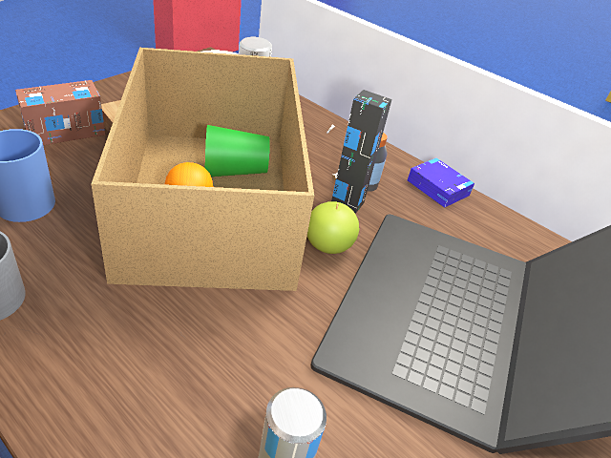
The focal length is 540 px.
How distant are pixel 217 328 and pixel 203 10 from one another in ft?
7.193

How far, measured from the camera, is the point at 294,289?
0.749m

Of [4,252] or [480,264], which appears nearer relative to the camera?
[4,252]

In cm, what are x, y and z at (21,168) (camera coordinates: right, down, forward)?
(-39.6, -8.5, 72.1)

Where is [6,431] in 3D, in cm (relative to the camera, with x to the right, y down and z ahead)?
(-31.5, 21.4, 54.3)

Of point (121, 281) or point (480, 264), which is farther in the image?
point (480, 264)

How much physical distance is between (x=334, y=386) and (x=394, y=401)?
0.071 m

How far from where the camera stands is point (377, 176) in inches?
36.75

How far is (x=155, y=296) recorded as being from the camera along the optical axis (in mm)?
707

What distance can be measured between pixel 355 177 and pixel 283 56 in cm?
69.1

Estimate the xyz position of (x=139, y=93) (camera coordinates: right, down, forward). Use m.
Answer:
(-0.273, -0.223, 0.866)

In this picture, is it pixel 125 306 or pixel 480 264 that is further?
pixel 480 264

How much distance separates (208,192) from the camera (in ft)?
2.041

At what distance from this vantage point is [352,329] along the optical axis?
2.291 feet

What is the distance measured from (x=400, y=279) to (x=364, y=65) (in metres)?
0.662

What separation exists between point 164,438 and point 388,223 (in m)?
0.477

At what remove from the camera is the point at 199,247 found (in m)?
0.680

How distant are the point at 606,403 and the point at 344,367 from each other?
26.9 cm

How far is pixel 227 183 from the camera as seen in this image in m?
0.908

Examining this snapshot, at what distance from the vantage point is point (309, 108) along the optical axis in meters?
1.147

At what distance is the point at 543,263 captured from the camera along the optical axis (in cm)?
80.7
